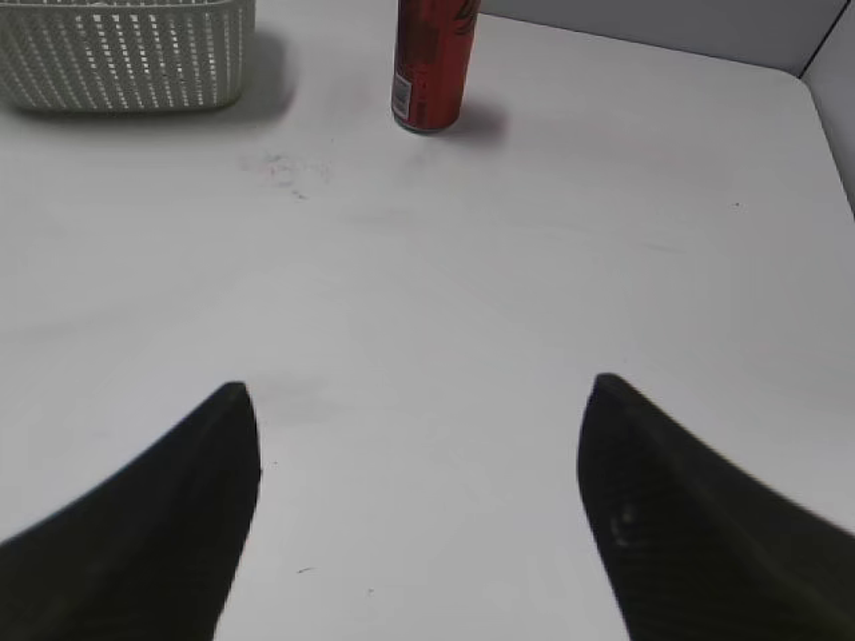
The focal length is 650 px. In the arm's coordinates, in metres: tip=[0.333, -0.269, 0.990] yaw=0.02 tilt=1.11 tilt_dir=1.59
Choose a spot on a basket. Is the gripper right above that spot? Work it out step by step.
Basket: pixel (127, 55)
Spot straight below the gripper: below the picture
Gap right in the picture ≈ -0.188 m
Gap up in the picture ≈ 0.345 m
Picture right, in the arm's axes = (cos(yaw), sin(yaw)) = (cos(0.02), sin(0.02)) = (1.000, 0.020)
Picture up, in the arm's axes = (-sin(yaw), cos(yaw)) = (-0.020, 1.000)
Move = gap right × picture right + gap up × picture up = -0.188 × (1.000, 0.020) + 0.345 × (-0.020, 1.000) = (-0.195, 0.341) m
Goal = tip + move = (0.333, -0.269) + (-0.195, 0.341) = (0.138, 0.072) m
Distance to move = √((-0.195)² + 0.341²) = 0.393 m
Lined up (within 0.02 m)? 0.393 ≥ 0.02, so no
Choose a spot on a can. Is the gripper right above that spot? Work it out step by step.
Can: pixel (430, 60)
Spot straight below the gripper: below the picture
Gap right in the picture ≈ 0.012 m
Gap up in the picture ≈ 0.359 m
Picture right, in the arm's axes = (cos(yaw), sin(yaw)) = (cos(0.02), sin(0.02)) = (1.000, 0.020)
Picture up, in the arm's axes = (-sin(yaw), cos(yaw)) = (-0.020, 1.000)
Move = gap right × picture right + gap up × picture up = 0.012 × (1.000, 0.020) + 0.359 × (-0.020, 1.000) = (0.005, 0.359) m
Goal = tip + move = (0.333, -0.269) + (0.005, 0.359) = (0.338, 0.090) m
Distance to move = √(0.005² + 0.359²) = 0.359 m
Lined up (within 0.02 m)? 0.359 ≥ 0.02, so no
